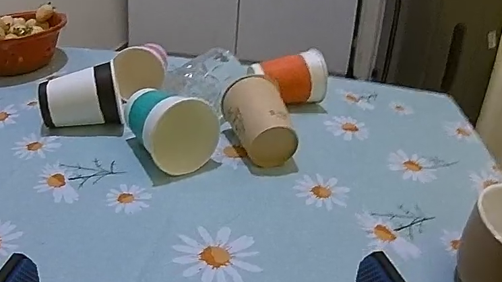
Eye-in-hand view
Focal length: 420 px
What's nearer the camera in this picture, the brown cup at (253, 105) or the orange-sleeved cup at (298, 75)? the brown cup
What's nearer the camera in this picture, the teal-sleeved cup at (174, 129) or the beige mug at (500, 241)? the beige mug
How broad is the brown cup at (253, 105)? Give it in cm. ~5.6 centimetres
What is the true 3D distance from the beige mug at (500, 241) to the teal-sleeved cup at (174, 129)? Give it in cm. ~28.4 centimetres
